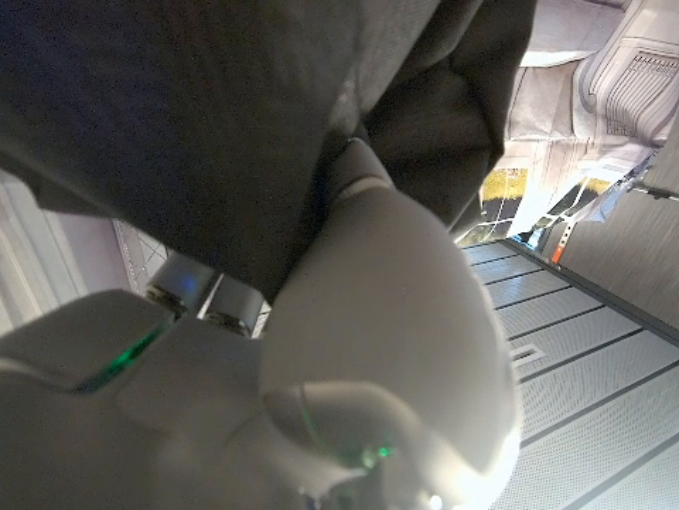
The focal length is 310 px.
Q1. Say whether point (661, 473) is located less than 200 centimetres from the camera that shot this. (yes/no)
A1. yes

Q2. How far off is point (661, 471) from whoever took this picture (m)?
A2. Estimated at 1.214 metres.

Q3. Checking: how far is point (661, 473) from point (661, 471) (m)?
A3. It's about 0.013 metres.

